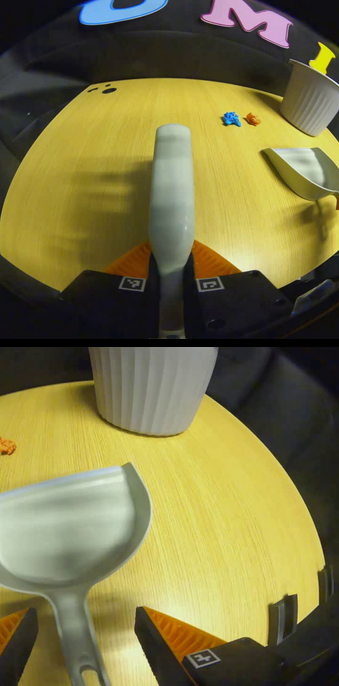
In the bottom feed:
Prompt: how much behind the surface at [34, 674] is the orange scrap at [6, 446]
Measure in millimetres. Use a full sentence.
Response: In this image, the orange scrap at [6, 446] is behind the surface at [34, 674] by roughly 102mm.

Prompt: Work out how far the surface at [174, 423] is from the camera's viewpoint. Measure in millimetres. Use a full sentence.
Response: The surface at [174, 423] appears at a camera distance of 284mm.

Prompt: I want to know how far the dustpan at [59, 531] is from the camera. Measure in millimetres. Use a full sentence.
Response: Seen from the camera, the dustpan at [59, 531] lies at a depth of 178mm.

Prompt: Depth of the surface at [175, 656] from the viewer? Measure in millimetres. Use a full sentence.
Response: The camera's distance to the surface at [175, 656] comes out to 80mm.

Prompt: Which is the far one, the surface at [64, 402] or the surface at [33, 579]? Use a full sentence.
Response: Between the surface at [64, 402] and the surface at [33, 579], the more distant from the lens is the surface at [64, 402].

